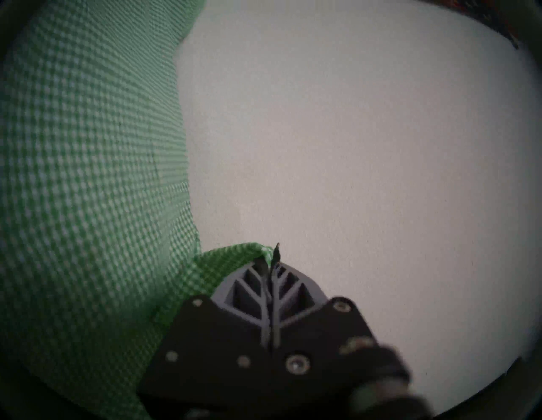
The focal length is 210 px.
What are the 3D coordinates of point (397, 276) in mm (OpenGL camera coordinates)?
(176, -96, -262)

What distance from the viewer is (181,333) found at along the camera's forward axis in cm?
6.2

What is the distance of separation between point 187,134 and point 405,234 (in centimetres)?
34.1

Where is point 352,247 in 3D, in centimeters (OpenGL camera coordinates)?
(11.3, -5.5, -26.9)

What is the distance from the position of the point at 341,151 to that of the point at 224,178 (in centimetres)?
16.6

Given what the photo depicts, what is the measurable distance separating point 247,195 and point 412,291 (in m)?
0.27

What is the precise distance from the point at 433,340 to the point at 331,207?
259 mm

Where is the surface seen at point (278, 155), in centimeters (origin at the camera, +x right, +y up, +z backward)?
(1.5, 7.0, -28.3)

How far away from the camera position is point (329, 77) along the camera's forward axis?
0.28 metres

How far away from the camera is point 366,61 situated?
0.28m

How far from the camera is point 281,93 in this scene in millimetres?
286

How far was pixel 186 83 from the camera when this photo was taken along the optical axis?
11.78 inches

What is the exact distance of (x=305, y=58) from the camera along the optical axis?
0.29m

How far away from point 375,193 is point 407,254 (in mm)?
95

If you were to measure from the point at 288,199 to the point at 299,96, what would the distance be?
14.9cm

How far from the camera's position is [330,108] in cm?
28.1

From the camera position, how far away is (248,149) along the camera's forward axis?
287 millimetres

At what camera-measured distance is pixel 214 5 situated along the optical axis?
303 millimetres
